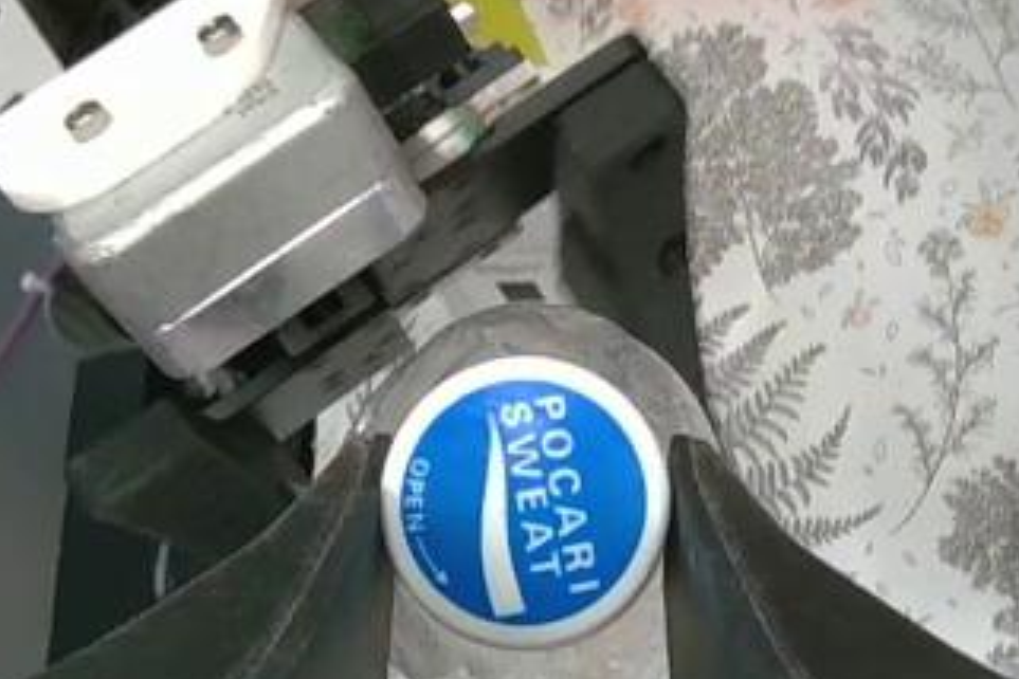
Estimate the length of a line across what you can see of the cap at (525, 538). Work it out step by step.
Physical size ≈ 3.2 cm
Edges: (525, 356), (525, 648)
Size in the image = 648 − 356 = 292 px
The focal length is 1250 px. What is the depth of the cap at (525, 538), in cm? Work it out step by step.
Distance from the camera = focal length × physical size / size in the image = 1250 × 3.2 / 292 = 13.7 cm
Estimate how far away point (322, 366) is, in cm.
25.5
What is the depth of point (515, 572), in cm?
13.4
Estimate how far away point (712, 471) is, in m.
0.130
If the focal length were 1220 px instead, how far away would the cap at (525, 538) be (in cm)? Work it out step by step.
Distance from the camera = focal length × physical size / size in the image = 1220 × 3.2 / 292 = 13.4 cm
